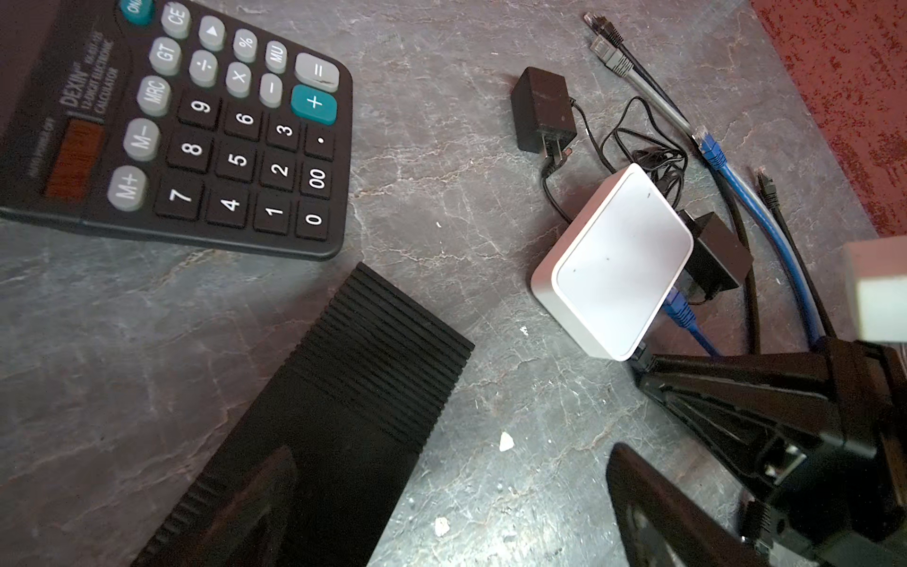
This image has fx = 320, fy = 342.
Looking through the back of a transparency of this image, is the power adapter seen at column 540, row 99 on the right or left of the calculator? -> Left
Should the photographer's focus distance for the calculator be set farther or nearer compared with that for the power adapter? -> Nearer
First claim: the power adapter is closer to the camera than the calculator. Second claim: the calculator is closer to the camera than the power adapter. Which should be rejected, the second claim or the first claim? -> The first claim
Suppose the image is cut down the middle and the two halves trade places. Would the calculator then sit in the left-hand half? -> No
To open up the sideways distance to the power adapter, should the arm shift right or left as seen by the wrist camera? -> Left
